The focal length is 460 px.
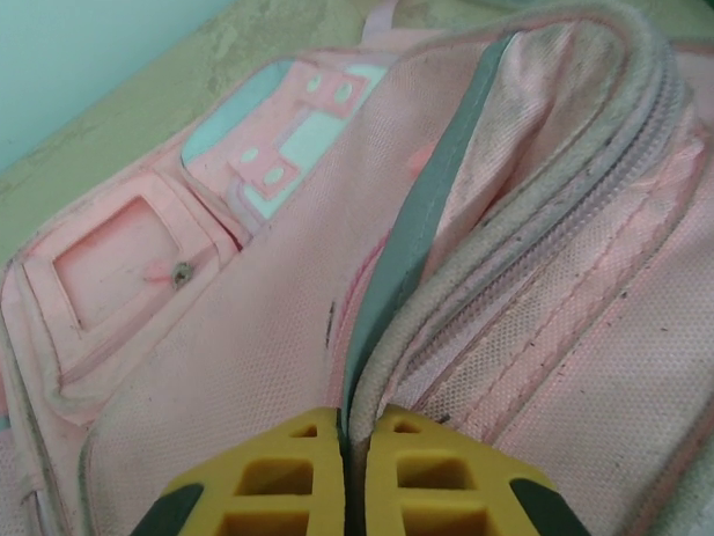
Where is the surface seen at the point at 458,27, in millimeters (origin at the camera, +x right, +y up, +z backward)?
(90, 213, -399)

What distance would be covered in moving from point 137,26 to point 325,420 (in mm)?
552

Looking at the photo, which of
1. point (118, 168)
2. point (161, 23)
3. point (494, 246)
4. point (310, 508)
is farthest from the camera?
point (161, 23)

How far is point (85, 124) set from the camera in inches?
17.52

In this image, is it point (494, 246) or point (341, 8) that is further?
point (341, 8)

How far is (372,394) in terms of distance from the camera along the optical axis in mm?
83

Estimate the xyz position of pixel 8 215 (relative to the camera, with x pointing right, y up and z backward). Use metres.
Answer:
(-0.314, 0.047, -0.398)

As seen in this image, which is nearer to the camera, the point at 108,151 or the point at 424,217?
the point at 424,217

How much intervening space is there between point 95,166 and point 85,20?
0.167 metres

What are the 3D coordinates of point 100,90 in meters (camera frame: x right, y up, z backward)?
(-0.289, 0.199, -0.498)

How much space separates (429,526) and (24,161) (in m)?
0.521

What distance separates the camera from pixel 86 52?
0.468 metres

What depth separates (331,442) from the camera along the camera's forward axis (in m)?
0.075

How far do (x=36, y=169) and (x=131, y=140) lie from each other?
100 mm

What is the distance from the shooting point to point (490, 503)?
0.058m

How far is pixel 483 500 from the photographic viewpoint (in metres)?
0.059

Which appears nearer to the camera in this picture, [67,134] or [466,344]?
[466,344]

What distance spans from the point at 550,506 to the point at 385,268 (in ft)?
0.173

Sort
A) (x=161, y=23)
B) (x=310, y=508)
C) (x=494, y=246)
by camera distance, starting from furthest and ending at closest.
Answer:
(x=161, y=23)
(x=494, y=246)
(x=310, y=508)

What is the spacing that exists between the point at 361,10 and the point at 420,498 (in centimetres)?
47.3

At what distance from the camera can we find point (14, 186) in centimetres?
41.7

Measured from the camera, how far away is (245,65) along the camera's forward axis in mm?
438

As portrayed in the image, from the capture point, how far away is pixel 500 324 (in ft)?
0.343
